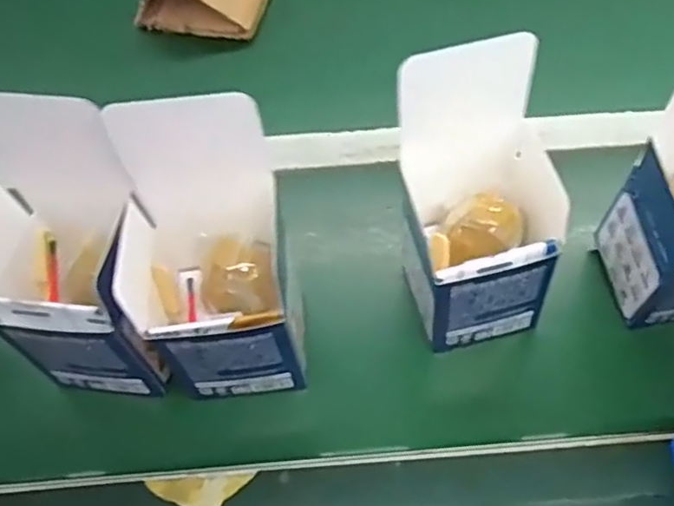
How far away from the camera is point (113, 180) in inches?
16.00

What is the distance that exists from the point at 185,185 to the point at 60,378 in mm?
168

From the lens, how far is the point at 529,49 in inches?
14.60

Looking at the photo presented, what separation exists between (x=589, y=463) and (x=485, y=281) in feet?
0.460

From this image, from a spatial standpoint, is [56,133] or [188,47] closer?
[56,133]

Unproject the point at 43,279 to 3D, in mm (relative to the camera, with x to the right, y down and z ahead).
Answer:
(-187, 20, 439)

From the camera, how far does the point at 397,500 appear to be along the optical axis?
391mm

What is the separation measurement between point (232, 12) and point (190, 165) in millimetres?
316

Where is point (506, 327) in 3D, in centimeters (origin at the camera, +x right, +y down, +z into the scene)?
(12.3, 5.5, 45.0)

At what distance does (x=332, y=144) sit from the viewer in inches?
21.41

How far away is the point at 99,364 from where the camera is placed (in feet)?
1.399

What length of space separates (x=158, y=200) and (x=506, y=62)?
0.725ft

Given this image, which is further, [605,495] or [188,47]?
[188,47]

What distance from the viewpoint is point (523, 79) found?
1.258 ft

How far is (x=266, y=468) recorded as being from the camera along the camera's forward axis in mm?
413

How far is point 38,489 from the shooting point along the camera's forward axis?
0.419 metres

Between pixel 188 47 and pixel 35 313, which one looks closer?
pixel 35 313

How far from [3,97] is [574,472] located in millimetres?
393

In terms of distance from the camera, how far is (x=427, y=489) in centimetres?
39.2

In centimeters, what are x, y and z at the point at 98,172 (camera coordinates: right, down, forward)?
(-13.7, -4.3, 40.3)

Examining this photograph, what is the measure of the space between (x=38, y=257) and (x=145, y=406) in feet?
0.410
